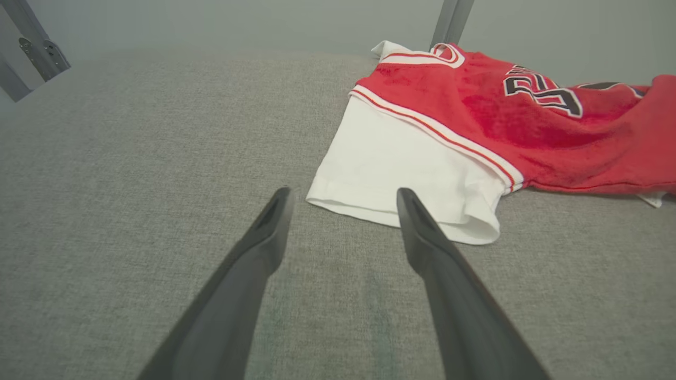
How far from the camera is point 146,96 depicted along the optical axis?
23.4 cm

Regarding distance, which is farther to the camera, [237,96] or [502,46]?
[502,46]

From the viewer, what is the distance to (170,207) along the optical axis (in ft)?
0.52

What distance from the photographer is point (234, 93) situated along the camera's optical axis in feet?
0.80

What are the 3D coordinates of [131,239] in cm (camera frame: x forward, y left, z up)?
(14.5, 11.9, -3.3)

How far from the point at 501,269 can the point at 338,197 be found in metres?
0.11

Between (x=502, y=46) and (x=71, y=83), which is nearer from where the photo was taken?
(x=71, y=83)

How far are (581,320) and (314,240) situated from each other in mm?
155

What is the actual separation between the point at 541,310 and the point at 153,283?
0.686ft

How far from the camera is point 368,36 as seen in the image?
0.62 meters

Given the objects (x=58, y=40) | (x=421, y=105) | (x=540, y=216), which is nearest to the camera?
(x=540, y=216)

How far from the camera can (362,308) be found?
133 millimetres

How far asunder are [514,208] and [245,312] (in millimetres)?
185

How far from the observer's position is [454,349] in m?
0.06

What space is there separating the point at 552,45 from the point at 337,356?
0.82 meters

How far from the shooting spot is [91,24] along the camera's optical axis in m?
0.55

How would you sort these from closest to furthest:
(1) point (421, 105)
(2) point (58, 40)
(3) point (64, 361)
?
(3) point (64, 361), (1) point (421, 105), (2) point (58, 40)

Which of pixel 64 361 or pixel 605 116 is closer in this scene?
pixel 64 361

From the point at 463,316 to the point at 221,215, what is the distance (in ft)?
0.46

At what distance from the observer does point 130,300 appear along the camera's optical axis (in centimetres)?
12.6

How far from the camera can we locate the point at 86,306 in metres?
0.12

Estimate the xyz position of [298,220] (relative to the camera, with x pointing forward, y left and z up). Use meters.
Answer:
(0.161, 0.025, -0.024)

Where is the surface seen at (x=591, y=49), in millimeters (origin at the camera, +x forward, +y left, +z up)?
(601, -619, 327)
